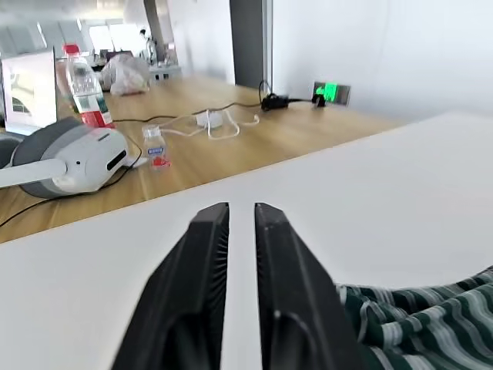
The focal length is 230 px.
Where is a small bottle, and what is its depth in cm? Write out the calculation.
Location: (155, 142)
Endpoints: (150, 125), (160, 168)
Size in pixels = √((160 − 150)² + (168 − 125)²) = 44 px
Physical size ≈ 7.9 cm
Distance from the camera = focal length × physical size ÷ size in pixels = 230 × 7.9 ÷ 44 = 41.3 cm
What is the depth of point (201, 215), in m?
0.082
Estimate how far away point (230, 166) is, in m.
0.453
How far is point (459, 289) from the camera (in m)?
0.203
